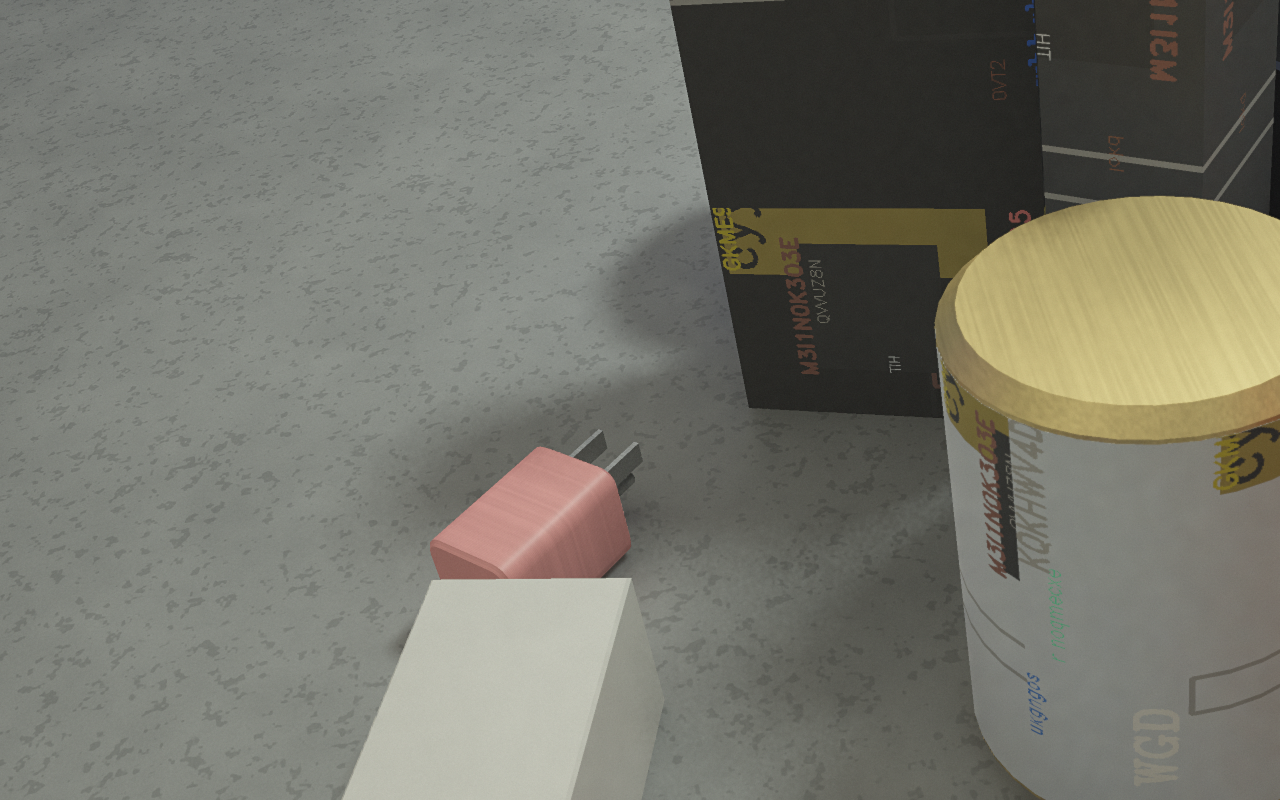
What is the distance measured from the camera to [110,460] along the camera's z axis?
1.656 ft

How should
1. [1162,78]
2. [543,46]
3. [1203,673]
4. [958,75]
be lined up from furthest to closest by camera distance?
1. [543,46]
2. [958,75]
3. [1162,78]
4. [1203,673]

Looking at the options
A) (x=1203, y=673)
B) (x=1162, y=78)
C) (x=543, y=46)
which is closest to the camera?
(x=1203, y=673)

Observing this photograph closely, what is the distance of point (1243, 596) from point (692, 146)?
356mm

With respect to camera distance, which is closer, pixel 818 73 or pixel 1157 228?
pixel 1157 228

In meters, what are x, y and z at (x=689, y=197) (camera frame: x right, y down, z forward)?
(0.018, -0.073, 0.567)

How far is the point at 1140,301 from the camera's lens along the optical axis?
280mm

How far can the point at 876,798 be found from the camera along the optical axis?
0.341 metres

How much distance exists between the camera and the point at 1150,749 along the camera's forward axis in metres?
0.302

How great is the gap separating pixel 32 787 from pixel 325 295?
8.60 inches

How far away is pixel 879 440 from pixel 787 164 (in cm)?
8.4

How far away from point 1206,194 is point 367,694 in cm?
23.1

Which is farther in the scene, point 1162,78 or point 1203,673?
point 1162,78

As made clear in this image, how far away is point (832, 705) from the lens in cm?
36.5

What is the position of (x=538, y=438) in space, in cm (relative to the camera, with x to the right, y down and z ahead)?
(-3.0, 1.1, 46.9)

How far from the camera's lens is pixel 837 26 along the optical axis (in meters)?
0.375

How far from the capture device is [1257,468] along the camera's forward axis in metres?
0.261

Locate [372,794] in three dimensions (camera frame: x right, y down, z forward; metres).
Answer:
(-0.053, 0.079, 0.315)

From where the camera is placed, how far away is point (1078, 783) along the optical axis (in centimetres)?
31.6

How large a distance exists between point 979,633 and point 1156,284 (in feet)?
0.264

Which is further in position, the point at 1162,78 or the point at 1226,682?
the point at 1162,78

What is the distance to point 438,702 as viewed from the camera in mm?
332

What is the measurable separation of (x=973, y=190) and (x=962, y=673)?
11.8 centimetres
